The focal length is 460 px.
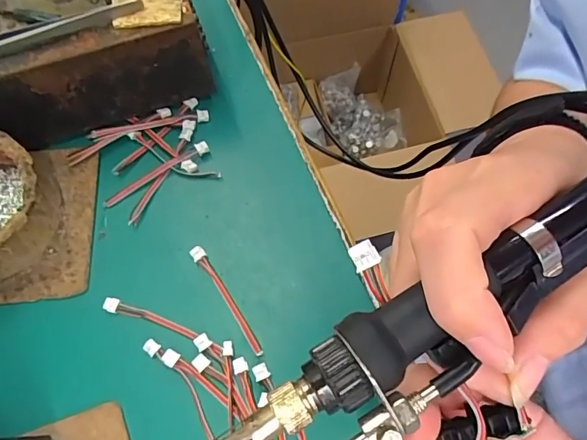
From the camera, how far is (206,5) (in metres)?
0.372

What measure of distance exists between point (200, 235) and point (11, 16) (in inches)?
6.47

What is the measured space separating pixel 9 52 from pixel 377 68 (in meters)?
1.006

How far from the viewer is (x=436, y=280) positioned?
0.118 m

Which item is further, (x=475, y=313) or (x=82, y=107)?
(x=82, y=107)

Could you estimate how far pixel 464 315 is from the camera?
0.375 feet

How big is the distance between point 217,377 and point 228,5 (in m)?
0.284

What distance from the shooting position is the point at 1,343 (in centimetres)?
27.2

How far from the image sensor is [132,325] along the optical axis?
0.271 meters

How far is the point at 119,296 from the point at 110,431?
7.3cm

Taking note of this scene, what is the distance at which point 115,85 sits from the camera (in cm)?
29.7

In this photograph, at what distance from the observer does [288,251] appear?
0.960 feet

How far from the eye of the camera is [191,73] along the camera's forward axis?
0.310 metres

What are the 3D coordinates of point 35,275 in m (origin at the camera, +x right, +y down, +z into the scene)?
(-0.155, 0.033, 0.287)

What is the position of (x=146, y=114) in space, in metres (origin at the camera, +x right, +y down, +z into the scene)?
(-0.102, -0.074, 0.329)

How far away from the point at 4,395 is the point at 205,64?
0.742 feet

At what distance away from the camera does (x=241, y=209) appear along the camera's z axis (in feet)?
0.998

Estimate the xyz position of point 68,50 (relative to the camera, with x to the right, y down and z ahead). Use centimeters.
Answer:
(-12.7, -9.6, 26.8)

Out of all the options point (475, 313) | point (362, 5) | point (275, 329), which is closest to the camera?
point (475, 313)

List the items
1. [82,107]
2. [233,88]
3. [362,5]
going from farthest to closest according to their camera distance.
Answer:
[362,5] → [233,88] → [82,107]

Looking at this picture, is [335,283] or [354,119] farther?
[354,119]

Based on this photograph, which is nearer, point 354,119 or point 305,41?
point 305,41

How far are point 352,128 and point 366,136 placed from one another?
4.1 cm
